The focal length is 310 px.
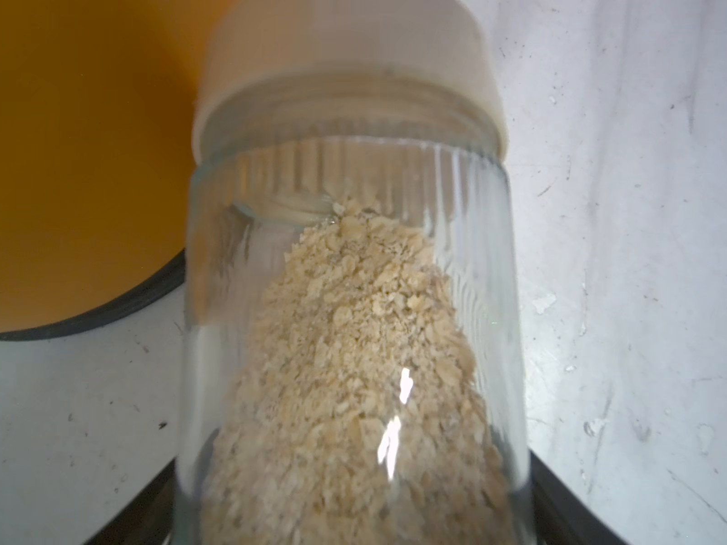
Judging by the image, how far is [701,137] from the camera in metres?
0.13

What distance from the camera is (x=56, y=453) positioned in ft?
0.39

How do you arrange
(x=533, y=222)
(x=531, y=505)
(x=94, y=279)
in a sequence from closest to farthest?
(x=531, y=505) → (x=94, y=279) → (x=533, y=222)

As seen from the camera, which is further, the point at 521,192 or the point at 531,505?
the point at 521,192

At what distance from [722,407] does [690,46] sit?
142mm

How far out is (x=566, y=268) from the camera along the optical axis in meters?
0.13

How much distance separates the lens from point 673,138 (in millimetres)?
130

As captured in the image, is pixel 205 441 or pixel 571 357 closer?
pixel 205 441

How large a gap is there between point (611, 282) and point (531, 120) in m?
0.07

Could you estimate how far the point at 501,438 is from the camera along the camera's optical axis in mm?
113

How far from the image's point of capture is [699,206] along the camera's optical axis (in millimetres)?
128

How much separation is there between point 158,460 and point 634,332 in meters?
0.19

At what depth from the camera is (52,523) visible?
117 millimetres

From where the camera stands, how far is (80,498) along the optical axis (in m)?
0.12

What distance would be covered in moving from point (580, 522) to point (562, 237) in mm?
96

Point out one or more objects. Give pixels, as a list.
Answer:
- oatmeal (353, 377)

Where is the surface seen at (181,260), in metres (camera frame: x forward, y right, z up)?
(0.116, -0.070, 0.004)

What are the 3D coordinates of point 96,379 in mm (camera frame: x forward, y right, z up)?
(122, -108, -40)
